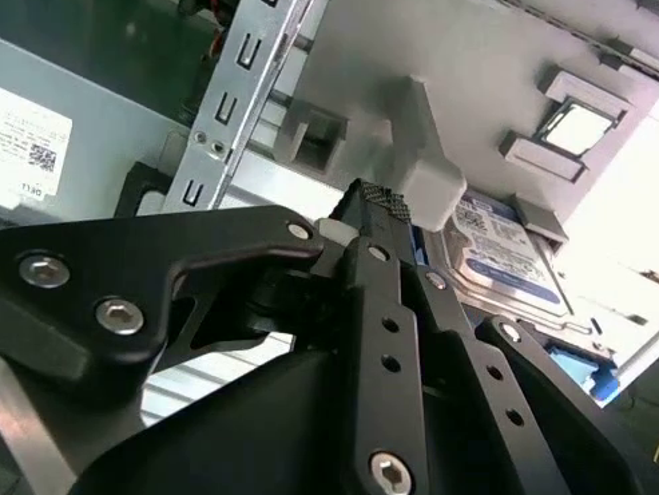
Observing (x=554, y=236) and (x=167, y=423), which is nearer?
(x=167, y=423)

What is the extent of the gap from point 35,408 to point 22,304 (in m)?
0.013

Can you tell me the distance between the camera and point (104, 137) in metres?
0.209

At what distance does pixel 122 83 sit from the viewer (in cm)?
20.8

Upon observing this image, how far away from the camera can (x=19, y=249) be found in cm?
7.5

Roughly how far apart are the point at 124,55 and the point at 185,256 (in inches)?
6.83

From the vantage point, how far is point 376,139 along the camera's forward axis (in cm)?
36.3

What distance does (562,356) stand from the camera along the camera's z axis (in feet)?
0.836

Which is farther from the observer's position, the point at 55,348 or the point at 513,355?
the point at 513,355

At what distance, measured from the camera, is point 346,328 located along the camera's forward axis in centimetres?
9.2

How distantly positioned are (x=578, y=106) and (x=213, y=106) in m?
0.247

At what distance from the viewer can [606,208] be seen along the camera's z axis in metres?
0.390

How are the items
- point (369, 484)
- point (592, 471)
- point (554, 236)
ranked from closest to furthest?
point (369, 484) < point (592, 471) < point (554, 236)

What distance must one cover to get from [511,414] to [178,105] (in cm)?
18.1

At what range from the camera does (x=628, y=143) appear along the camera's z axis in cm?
36.2

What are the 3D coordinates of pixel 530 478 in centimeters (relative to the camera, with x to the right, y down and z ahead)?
(2.7, 3.1, 7.1)

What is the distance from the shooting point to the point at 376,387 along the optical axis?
3.01 inches

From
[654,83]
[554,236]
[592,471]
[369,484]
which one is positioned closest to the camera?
[369,484]

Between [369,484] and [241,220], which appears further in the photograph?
[241,220]

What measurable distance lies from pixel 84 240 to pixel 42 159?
0.521ft

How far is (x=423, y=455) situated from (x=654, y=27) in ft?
1.130

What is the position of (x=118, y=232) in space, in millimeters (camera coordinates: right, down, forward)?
(-35, -3, 88)

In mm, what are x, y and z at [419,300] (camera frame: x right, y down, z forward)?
(20, 12, 117)
